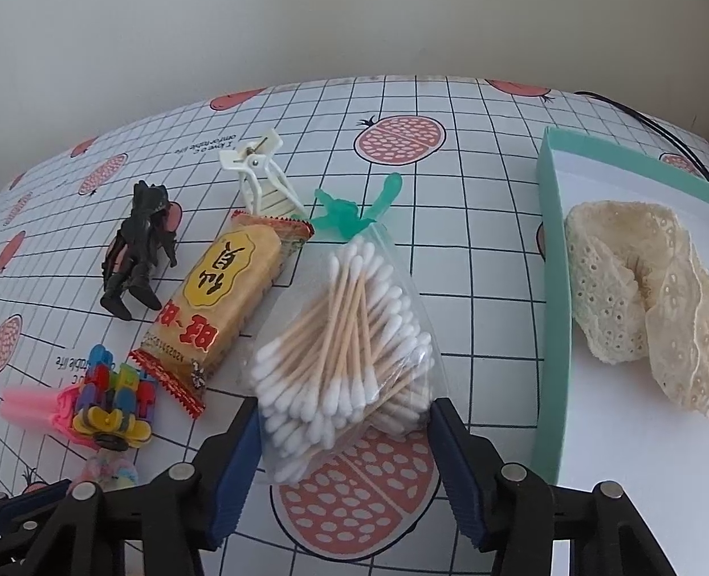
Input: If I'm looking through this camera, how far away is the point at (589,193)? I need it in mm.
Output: 178 millimeters.
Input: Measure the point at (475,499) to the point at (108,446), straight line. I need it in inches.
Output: 6 inches.
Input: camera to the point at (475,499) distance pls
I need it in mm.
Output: 63 millimeters.
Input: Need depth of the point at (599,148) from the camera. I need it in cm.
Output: 18 centimeters.
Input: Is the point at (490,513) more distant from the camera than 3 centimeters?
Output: Yes.
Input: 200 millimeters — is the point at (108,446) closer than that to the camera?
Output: Yes.
